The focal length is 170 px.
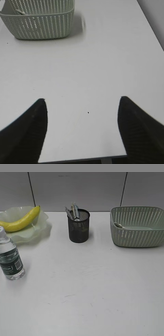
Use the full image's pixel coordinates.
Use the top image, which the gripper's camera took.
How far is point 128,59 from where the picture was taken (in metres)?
0.448

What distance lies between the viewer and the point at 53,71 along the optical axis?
430 mm

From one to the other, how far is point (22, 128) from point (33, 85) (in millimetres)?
336

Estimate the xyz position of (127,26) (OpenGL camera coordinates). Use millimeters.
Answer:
(148, 180, -532)

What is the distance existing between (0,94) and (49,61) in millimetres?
144

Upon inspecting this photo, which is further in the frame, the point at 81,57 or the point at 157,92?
the point at 81,57

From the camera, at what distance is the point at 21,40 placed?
50.2 centimetres

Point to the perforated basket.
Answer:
(36, 20)

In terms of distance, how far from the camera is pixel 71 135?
33.5cm

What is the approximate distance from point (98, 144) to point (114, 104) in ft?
0.308

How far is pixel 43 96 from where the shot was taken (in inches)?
15.20

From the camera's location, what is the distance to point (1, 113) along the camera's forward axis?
366mm

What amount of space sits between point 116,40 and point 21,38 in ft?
0.916

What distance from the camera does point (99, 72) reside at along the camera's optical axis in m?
0.425

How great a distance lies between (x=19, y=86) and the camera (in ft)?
1.327

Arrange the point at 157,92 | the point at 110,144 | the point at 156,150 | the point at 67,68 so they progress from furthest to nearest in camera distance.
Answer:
the point at 67,68 > the point at 157,92 > the point at 110,144 > the point at 156,150

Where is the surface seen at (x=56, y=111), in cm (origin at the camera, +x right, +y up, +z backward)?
(-5.5, -6.3, -36.5)

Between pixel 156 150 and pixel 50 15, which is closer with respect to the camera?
pixel 156 150
